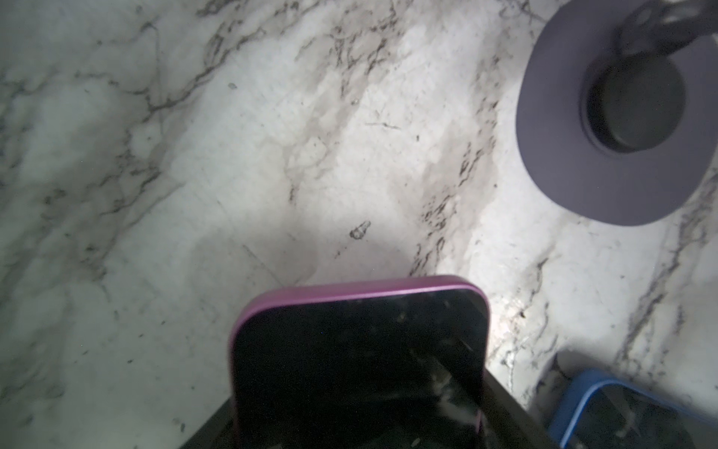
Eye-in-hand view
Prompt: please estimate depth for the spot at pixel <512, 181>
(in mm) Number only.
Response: 95

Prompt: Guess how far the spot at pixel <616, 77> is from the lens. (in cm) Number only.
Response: 9.1

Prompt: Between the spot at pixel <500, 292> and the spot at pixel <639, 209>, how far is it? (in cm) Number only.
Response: 6.2

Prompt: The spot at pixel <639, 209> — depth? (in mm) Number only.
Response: 98

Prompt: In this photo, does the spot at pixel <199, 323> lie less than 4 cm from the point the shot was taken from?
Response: No.

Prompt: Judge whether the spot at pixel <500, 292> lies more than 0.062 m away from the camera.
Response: Yes.

